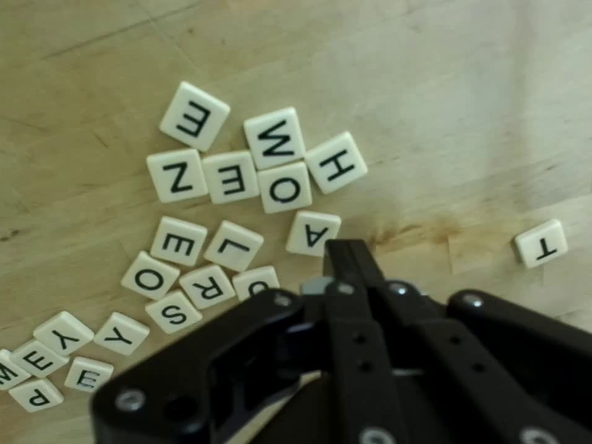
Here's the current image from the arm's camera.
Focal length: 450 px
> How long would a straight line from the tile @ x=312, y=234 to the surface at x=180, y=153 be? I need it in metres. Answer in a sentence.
The surface at x=180, y=153 lies at a distance from the tile @ x=312, y=234 of about 0.063 meters.
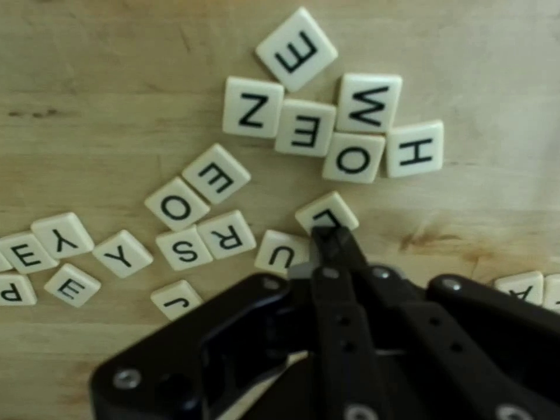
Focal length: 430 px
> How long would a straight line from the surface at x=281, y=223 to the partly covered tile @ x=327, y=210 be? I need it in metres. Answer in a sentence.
The partly covered tile @ x=327, y=210 lies at a distance from the surface at x=281, y=223 of about 0.019 meters.
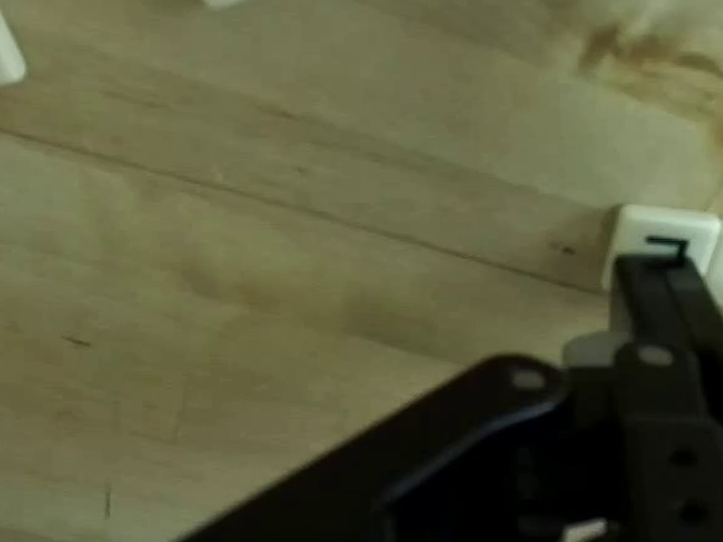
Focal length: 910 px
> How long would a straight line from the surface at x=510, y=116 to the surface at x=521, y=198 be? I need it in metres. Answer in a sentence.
The surface at x=521, y=198 lies at a distance from the surface at x=510, y=116 of about 0.017 meters.
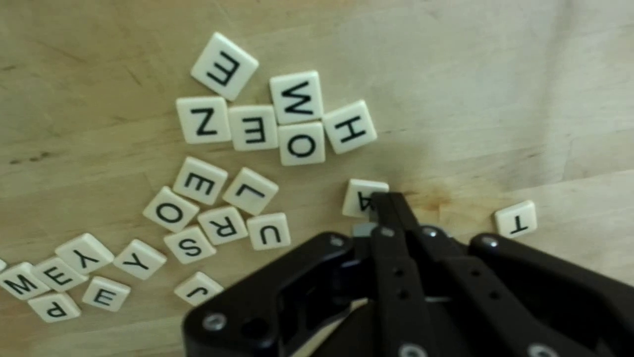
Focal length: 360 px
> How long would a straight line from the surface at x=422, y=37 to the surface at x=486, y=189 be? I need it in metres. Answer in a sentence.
The surface at x=486, y=189 lies at a distance from the surface at x=422, y=37 of about 0.082 meters.
